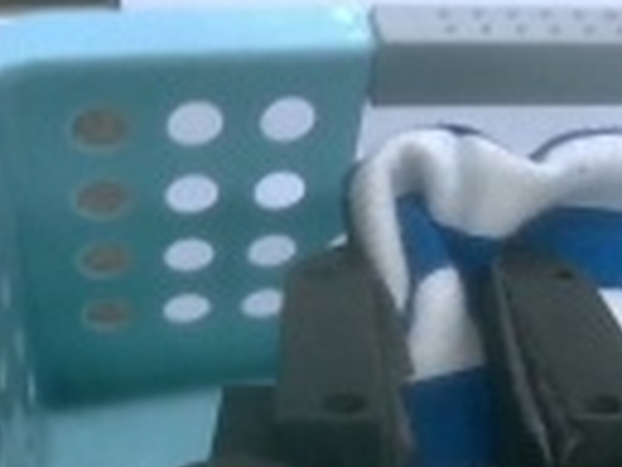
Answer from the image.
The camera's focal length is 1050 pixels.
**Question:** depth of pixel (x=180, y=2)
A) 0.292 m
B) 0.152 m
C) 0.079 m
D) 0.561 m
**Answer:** A

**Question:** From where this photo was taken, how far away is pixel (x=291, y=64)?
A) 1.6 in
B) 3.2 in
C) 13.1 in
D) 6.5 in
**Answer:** D

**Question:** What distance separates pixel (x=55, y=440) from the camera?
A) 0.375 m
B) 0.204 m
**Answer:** B

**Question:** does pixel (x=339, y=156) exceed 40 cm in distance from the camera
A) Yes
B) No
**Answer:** B

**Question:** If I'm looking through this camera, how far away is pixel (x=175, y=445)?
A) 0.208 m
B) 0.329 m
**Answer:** A

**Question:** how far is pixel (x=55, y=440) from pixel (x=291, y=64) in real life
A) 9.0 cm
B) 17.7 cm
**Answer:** A

